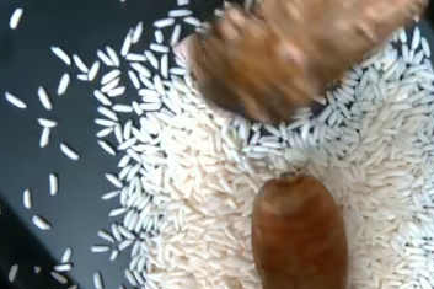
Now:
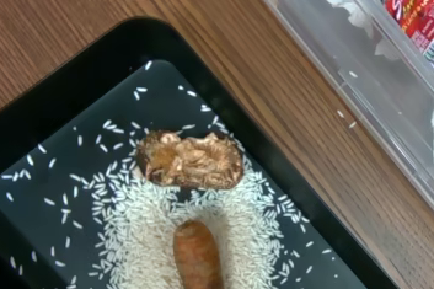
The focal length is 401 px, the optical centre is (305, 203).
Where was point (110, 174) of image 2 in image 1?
[129, 51]
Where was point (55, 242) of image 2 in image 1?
[31, 183]
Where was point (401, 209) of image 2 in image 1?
out of view
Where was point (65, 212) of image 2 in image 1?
[46, 124]
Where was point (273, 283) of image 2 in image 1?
out of view
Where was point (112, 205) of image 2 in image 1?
[134, 120]
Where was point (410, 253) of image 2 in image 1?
out of view
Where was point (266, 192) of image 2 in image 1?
out of view
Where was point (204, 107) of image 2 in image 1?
out of view
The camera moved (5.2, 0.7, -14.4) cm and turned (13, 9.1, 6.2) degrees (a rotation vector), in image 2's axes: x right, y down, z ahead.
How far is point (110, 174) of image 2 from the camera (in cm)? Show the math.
In image 1: (129, 51)
Lens distortion: small
Corrected for the turn = (129, 51) rotated by (-13, -9.1, -6.2) degrees = (48, 163)
Parallax in x = 48 − 110 = -62 px
Pixels from centre = 48 − 305 = -257 px
Depth = (focal length × move right − pixels from centre × move ahead) / parallax = (401 × 5.2 − (-257) × (-14.4)) / (-62) = (2085.2 − 3700.8) / (-62) = -1615.6 / (-62) = 26.1 cm
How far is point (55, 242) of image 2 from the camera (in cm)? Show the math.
In image 1: (31, 183)
Lens distortion: small
Corrected for the turn = (31, 183) rotated by (-13, -9.1, -6.2) degrees = (-79, 317)
Parallax in x = -79 − 55 = -134 px
Pixels from centre = -79 − 305 = -384 px
Depth = (focal length × move right − pixels from centre × move ahead) / parallax = (401 × 5.2 − (-384) × (-14.4)) / (-134) = (2085.2 − 5529.6) / (-134) = -3444.4 / (-134) = 25.7 cm
